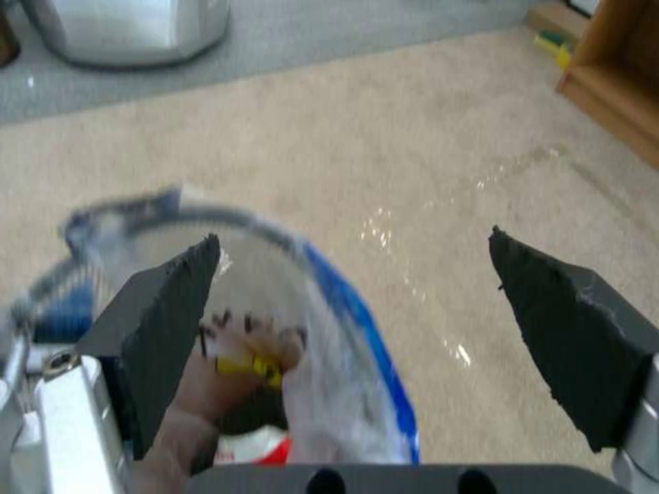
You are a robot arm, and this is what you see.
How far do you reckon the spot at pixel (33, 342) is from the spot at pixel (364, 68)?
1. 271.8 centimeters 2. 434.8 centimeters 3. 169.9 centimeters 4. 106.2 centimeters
4

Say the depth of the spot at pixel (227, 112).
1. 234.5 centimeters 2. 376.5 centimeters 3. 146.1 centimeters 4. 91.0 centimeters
4

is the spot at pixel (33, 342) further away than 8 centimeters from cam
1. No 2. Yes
2

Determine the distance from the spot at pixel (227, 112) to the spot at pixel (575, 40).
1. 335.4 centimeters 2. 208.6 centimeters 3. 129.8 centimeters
3

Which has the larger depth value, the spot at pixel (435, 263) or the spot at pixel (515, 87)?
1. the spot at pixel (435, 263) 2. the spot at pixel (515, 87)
2

